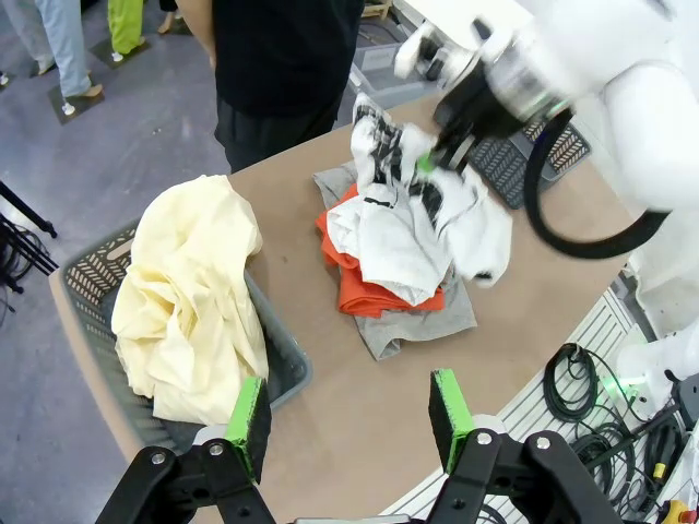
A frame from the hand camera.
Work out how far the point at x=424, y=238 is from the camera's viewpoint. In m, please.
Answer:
Approximately 0.487 m.
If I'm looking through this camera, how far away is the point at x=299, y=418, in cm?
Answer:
It's roughly 53.2 cm from the lens.
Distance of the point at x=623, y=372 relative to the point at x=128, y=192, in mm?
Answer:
Close to 1909 mm.
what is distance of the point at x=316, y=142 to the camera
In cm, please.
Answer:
72.7 cm from the camera.
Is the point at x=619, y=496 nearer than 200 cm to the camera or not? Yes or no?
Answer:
Yes
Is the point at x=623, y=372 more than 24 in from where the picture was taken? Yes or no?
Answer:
Yes
